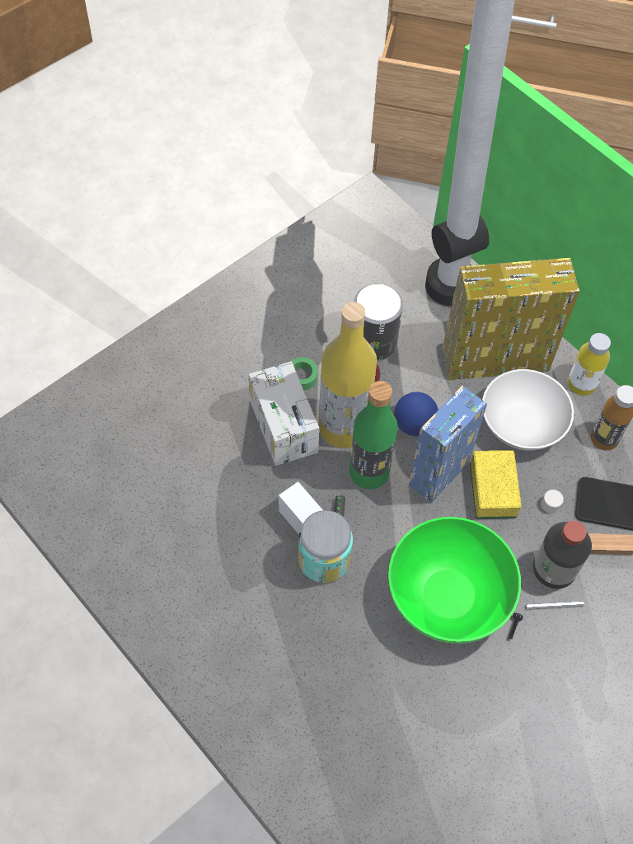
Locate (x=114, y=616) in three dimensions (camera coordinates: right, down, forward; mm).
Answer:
(-278, 267, 1552)

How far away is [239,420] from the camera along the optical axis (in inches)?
67.26

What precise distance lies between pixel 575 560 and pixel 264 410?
0.483m

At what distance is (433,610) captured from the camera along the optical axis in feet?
5.126

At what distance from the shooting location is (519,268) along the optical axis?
1597 millimetres

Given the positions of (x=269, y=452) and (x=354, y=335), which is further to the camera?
(x=269, y=452)

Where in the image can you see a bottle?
[562,554]

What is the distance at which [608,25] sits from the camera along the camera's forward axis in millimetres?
2448

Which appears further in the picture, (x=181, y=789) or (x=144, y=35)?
(x=144, y=35)

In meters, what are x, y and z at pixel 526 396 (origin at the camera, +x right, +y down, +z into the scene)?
(0.322, -0.039, 1.729)

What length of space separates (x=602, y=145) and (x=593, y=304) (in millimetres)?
338

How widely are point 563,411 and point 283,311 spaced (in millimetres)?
467

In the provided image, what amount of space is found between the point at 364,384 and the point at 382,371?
0.221 meters

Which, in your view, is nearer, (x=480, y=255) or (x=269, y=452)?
(x=269, y=452)

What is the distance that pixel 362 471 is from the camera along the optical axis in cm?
161.5

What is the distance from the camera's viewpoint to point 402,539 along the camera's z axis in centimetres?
154.7

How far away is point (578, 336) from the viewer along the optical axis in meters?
2.145

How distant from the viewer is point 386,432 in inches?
60.12
